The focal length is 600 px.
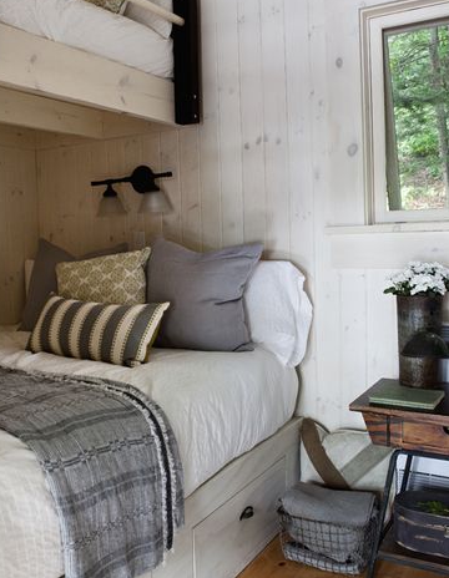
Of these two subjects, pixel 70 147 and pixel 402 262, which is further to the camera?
pixel 70 147

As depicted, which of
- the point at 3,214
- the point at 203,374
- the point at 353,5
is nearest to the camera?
the point at 203,374

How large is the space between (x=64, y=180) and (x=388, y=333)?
5.96ft

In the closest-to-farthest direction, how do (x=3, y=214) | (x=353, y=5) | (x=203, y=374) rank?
(x=203, y=374)
(x=353, y=5)
(x=3, y=214)

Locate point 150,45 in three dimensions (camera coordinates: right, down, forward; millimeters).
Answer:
(-287, -941, 2318)

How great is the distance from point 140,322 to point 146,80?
0.99 metres

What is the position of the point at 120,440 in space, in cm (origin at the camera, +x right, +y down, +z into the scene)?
(-25, 36, 143)

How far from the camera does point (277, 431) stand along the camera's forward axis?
7.53 feet

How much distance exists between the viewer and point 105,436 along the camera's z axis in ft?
4.61

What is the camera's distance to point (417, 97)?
7.50ft

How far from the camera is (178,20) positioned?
2.41 m

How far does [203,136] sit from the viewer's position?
2.66m

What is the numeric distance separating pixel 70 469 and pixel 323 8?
1951 millimetres

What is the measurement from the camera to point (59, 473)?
1.24m

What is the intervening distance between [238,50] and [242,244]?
0.82 meters

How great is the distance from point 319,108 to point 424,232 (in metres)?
0.63

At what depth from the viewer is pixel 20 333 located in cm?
255

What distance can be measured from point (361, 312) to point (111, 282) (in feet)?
3.19

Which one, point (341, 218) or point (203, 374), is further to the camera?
point (341, 218)

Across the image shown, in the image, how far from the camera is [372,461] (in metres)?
2.31

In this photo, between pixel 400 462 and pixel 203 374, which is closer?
pixel 203 374

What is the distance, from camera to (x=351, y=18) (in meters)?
2.29

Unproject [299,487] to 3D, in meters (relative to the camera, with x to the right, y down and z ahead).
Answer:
(0.28, 0.74, 2.27)
